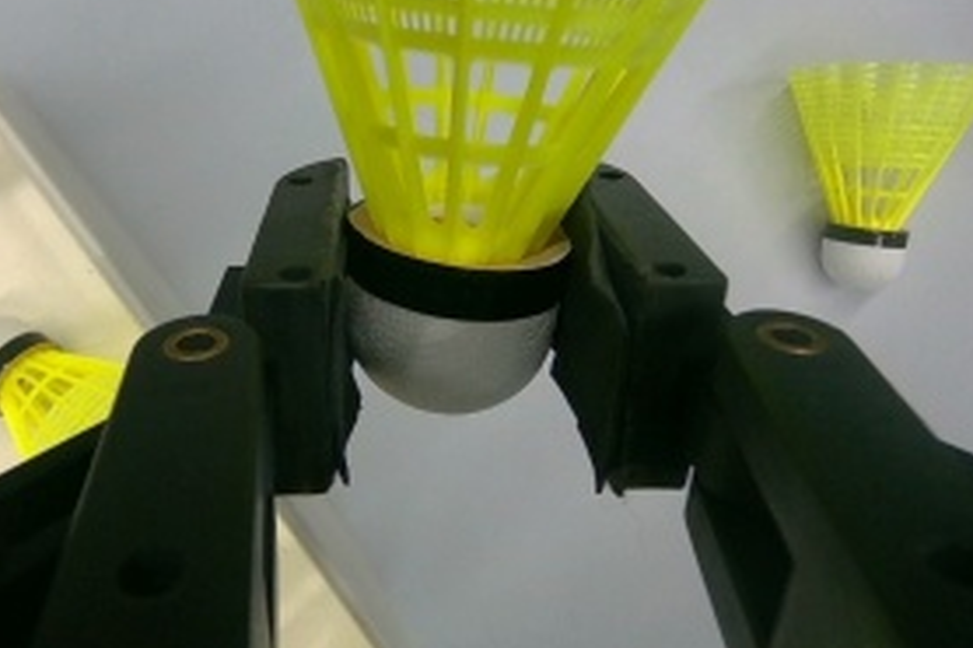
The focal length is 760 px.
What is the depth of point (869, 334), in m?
0.29
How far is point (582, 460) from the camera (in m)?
0.27
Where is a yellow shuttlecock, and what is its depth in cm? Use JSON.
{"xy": [887, 113], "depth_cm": 25.2}
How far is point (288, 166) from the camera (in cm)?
27.0
